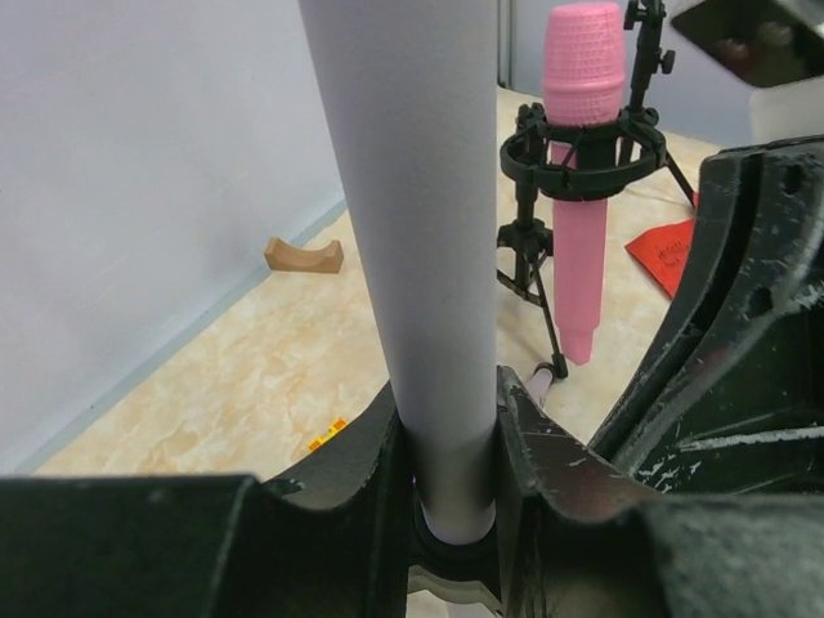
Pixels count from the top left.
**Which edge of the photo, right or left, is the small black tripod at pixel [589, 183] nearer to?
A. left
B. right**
B.

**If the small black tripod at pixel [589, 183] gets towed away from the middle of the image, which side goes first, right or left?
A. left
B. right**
B.

